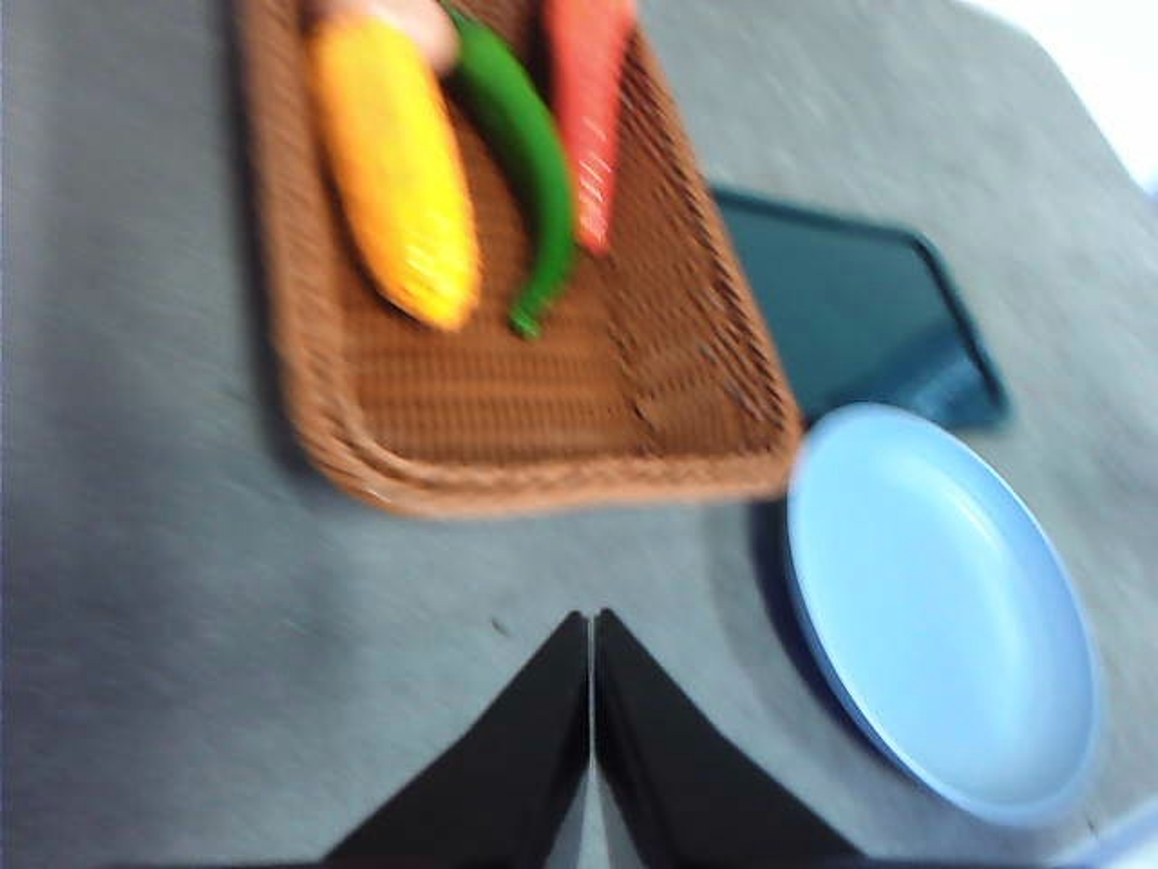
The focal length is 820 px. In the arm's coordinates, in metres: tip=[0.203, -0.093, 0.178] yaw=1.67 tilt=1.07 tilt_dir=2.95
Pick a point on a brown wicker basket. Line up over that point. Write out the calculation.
Brown wicker basket: pixel (543, 410)
Where the gripper would land: (342, 838)
Offset right in the picture: about 0.050 m
Offset up in the picture: about 0.162 m
Picture right, in the arm's axes = (cos(yaw), sin(yaw)) = (cos(1.67), sin(1.67)) = (-0.099, 0.995)
Picture up, in the arm's axes = (-sin(yaw), cos(yaw)) = (-0.995, -0.099)
Move = offset right * picture right + offset up * picture up = 0.050 * (-0.099, 0.995) + 0.162 * (-0.995, -0.099) = (-0.166, 0.034) m
New position = tip + move = (0.203, -0.093) + (-0.166, 0.034) = (0.037, -0.059) m
Length of the move = sqrt((-0.166)^2 + 0.034^2) = 0.169 m
Already lined up (within 0.02 m)? 0.169 >= 0.02, so no
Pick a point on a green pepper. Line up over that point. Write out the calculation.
Green pepper: pixel (523, 172)
Where the gripper would land: (342, 838)
Offset right in the picture: about 0.025 m
Offset up in the picture: about 0.274 m
Picture right, in the arm's axes = (cos(yaw), sin(yaw)) = (cos(1.67), sin(1.67)) = (-0.099, 0.995)
Picture up, in the arm's axes = (-sin(yaw), cos(yaw)) = (-0.995, -0.099)
Move = offset right * picture right + offset up * picture up = 0.025 * (-0.099, 0.995) + 0.274 * (-0.995, -0.099) = (-0.275, -0.002) m
New position = tip + move = (0.203, -0.093) + (-0.275, -0.002) = (-0.072, -0.095) m
Length of the move = sqrt((-0.275)^2 + (-0.002)^2) = 0.275 m
Already lined up (within 0.02 m)? 0.275 >= 0.02, so no
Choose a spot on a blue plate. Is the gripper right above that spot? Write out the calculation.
Blue plate: pixel (943, 607)
Where the gripper would land: (342, 838)
Offset right in the picture: about 0.284 m
Offset up in the picture: about 0.130 m
Picture right, in the arm's axes = (cos(yaw), sin(yaw)) = (cos(1.67), sin(1.67)) = (-0.099, 0.995)
Picture up, in the arm's axes = (-sin(yaw), cos(yaw)) = (-0.995, -0.099)
Move = offset right * picture right + offset up * picture up = 0.284 * (-0.099, 0.995) + 0.130 * (-0.995, -0.099) = (-0.157, 0.270) m
New position = tip + move = (0.203, -0.093) + (-0.157, 0.270) = (0.046, 0.177) m
Length of the move = sqrt((-0.157)^2 + 0.270^2) = 0.312 m
Lined up (within 0.02 m)? 0.312 >= 0.02, so no
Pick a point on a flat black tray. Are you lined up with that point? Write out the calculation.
Flat black tray: pixel (851, 306)
Where the gripper would land: (342, 838)
Offset right in the picture: about 0.256 m
Offset up in the picture: about 0.319 m
Picture right, in the arm's axes = (cos(yaw), sin(yaw)) = (cos(1.67), sin(1.67)) = (-0.099, 0.995)
Picture up, in the arm's axes = (-sin(yaw), cos(yaw)) = (-0.995, -0.099)
Move = offset right * picture right + offset up * picture up = 0.256 * (-0.099, 0.995) + 0.319 * (-0.995, -0.099) = (-0.343, 0.223) m
New position = tip + move = (0.203, -0.093) + (-0.343, 0.223) = (-0.140, 0.130) m
Length of the move = sqrt((-0.343)^2 + 0.223^2) = 0.409 m
Lined up (within 0.02 m)? 0.409 >= 0.02, so no
